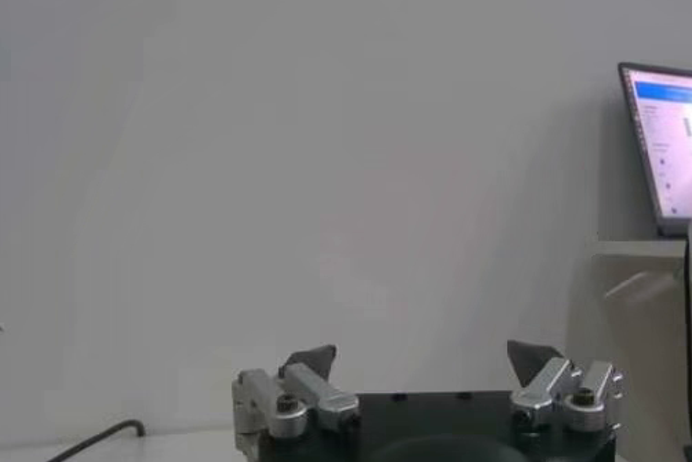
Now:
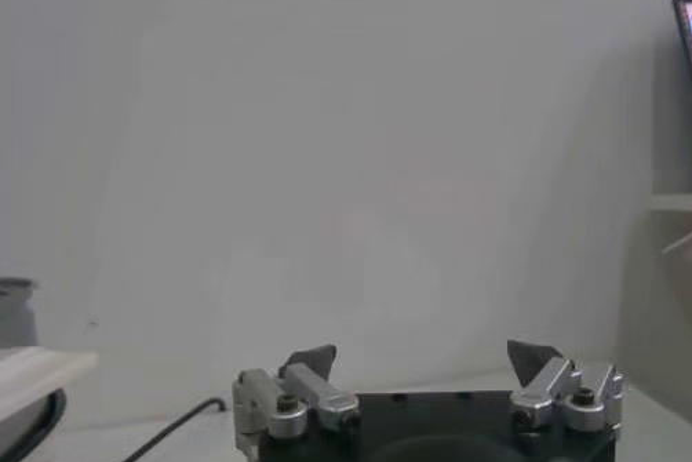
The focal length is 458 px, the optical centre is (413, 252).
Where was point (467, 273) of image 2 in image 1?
[417, 304]
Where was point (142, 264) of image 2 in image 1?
[69, 266]
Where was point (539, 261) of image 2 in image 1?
[488, 296]
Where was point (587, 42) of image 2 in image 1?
[542, 93]
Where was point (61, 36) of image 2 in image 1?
[12, 20]
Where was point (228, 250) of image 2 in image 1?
[167, 259]
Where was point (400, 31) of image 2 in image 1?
[368, 61]
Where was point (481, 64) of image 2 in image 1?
[443, 101]
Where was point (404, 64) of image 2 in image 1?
[369, 92]
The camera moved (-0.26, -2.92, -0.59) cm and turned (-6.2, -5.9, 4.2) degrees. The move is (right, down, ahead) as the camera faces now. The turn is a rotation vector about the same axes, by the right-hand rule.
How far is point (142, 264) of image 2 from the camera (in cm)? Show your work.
In image 1: (69, 266)
Lens distortion: small
Corrected for the turn = (69, 266) rotated by (6.2, 5.9, -4.2) degrees = (138, 239)
Parallax in y = 239 - 264 = -25 px
Pixels from centre = 239 - 252 = -13 px
Depth = (focal length * move down - pixels from centre * move ahead) / parallax = (458 * (-2.92) - (-13) * (-0.59)) / (-25) = (-1337.36 - 7.67) / (-25) = -1345.03 / (-25) = 53.8 cm
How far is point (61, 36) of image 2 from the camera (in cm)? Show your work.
In image 1: (12, 20)
Lens distortion: small
Corrected for the turn = (12, 20) rotated by (6.2, 5.9, -4.2) degrees = (53, 5)
Parallax in y = 5 - 36 = -31 px
Pixels from centre = 5 - 252 = -247 px
Depth = (focal length * move down - pixels from centre * move ahead) / parallax = (458 * (-2.92) - (-247) * (-0.59)) / (-31) = (-1337.36 - 145.73) / (-31) = -1483.09 / (-31) = 47.8 cm
